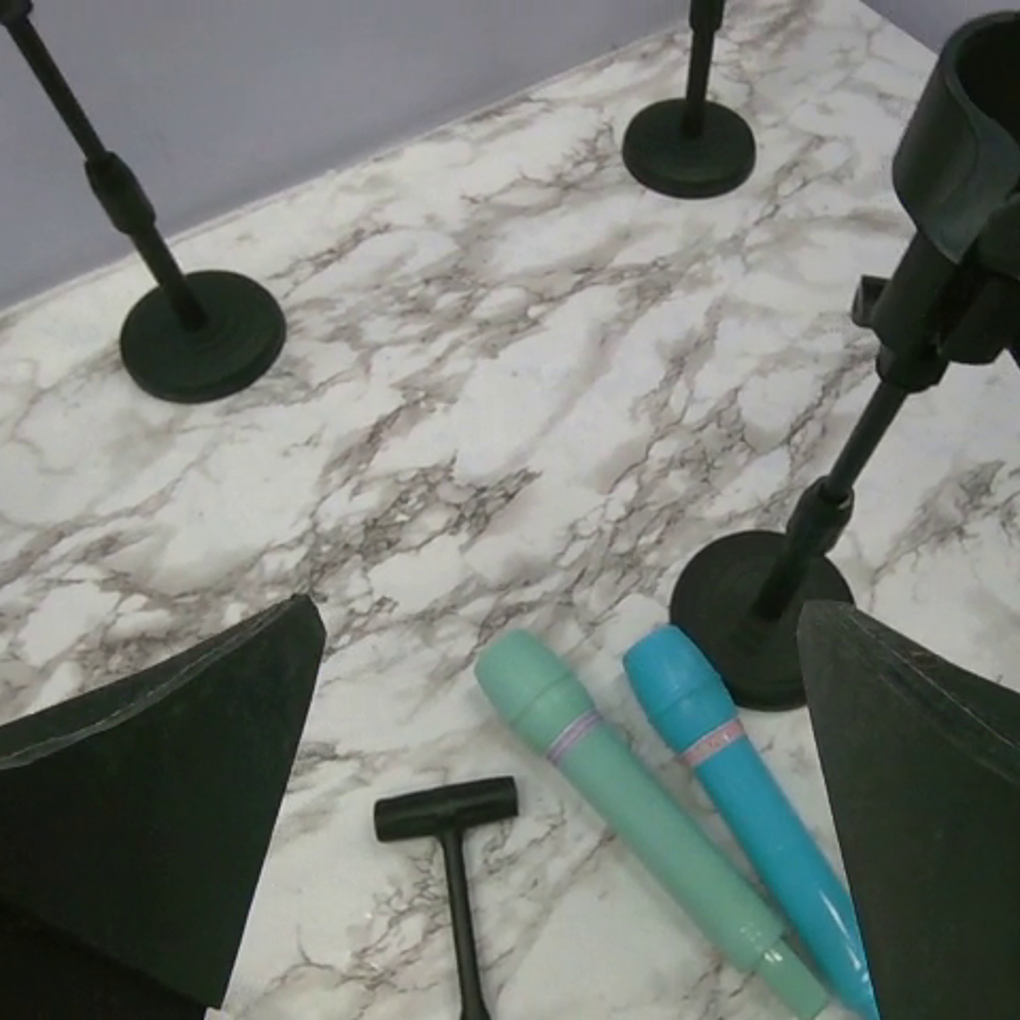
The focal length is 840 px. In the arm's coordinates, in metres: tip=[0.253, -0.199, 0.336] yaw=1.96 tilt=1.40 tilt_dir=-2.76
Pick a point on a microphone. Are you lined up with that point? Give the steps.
Microphone: at (536, 691)
Going straight down, the gripper lands at: (573, 870)
Offset right in the picture ~ -0.020 m
Offset up in the picture ~ 0.082 m
Picture right, in the arm's axes = (cos(yaw), sin(yaw)) = (cos(1.96), sin(1.96)) = (-0.379, 0.925)
Picture up, in the arm's axes = (-sin(yaw), cos(yaw)) = (-0.925, -0.379)
Move = offset right * picture right + offset up * picture up = -0.020 * (-0.379, 0.925) + 0.082 * (-0.925, -0.379) = (-0.068, -0.050) m
New position = tip + move = (0.253, -0.199) + (-0.068, -0.050) = (0.185, -0.249) m
Distance to move = sqrt((-0.068)**2 + (-0.050)**2) = 0.084 m
Lined up (within 0.02 m)? 0.084 >= 0.02, so no
